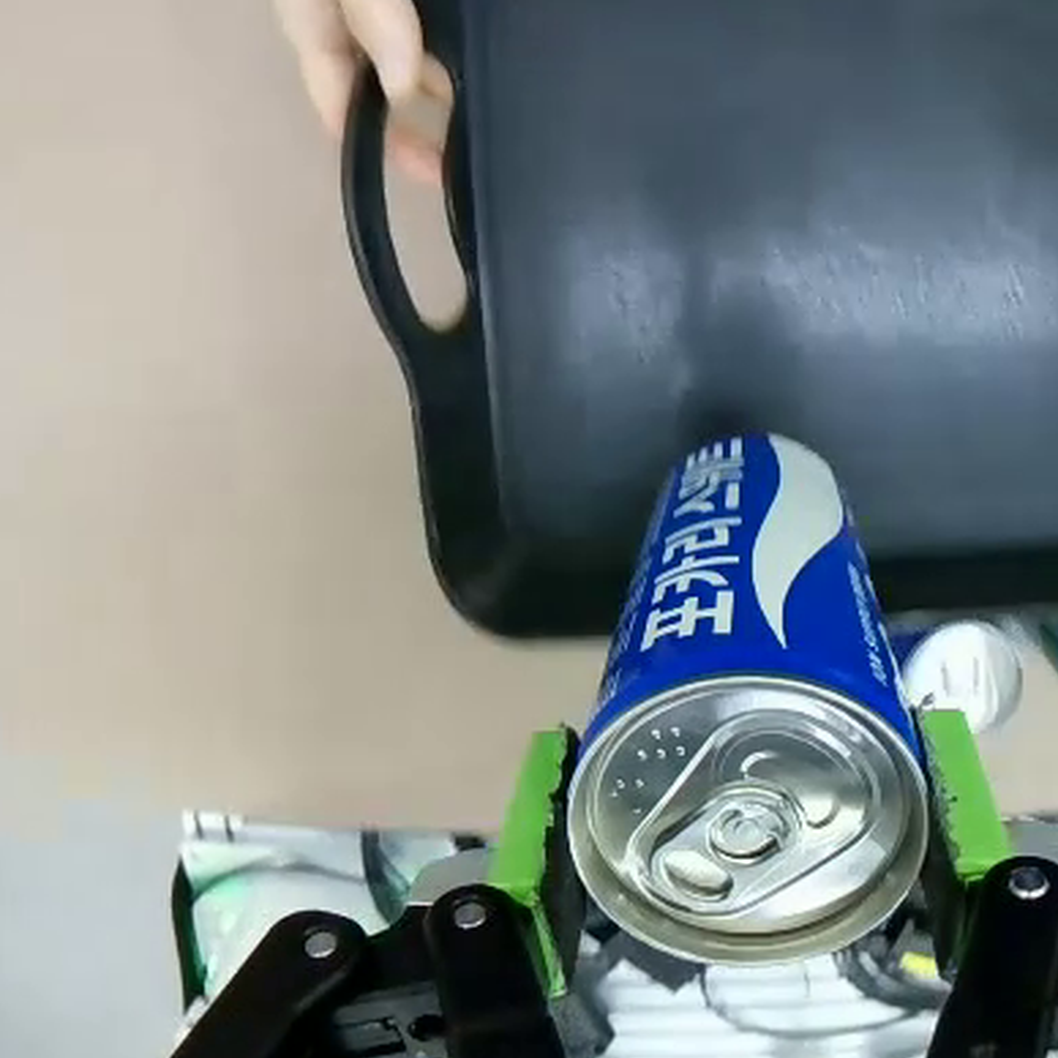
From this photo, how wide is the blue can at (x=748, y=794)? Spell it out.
four centimetres

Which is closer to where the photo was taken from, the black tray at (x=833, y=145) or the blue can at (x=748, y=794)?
the blue can

